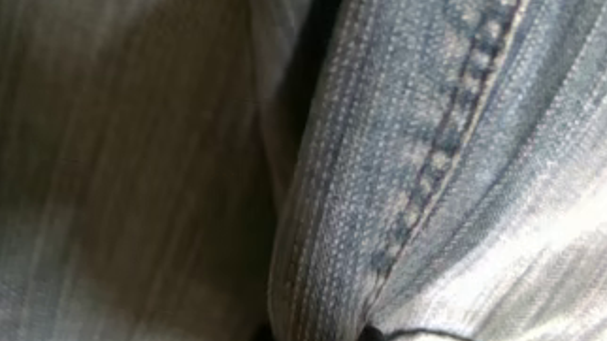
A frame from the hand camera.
For the spot at pixel <93, 300> versus the spot at pixel <455, 63>, the deeper object is the spot at pixel <93, 300>.
The distance between the lens and the spot at pixel <568, 260> is 12cm.
The direct distance between the spot at pixel <308, 8> and the spot at pixel <568, 260> works out to 8cm.
The direct distance between the spot at pixel <93, 300> and the spot at pixel <38, 76> works out to 4cm.
From the lens, the spot at pixel <308, 8> is about 9cm away.
